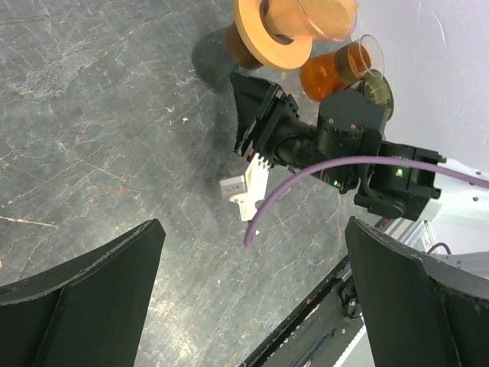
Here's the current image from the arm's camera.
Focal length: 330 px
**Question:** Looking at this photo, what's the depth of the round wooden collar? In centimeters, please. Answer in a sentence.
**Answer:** Its depth is about 40.7 centimetres.

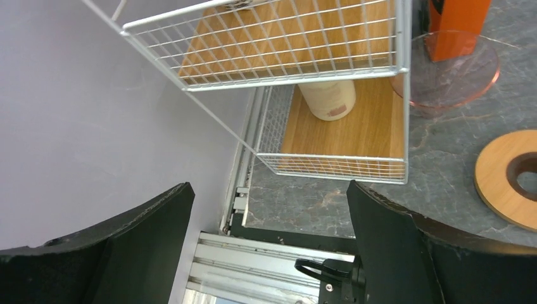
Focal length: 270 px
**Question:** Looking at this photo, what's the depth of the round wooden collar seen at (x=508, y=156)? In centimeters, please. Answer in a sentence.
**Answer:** Its depth is about 32.2 centimetres.

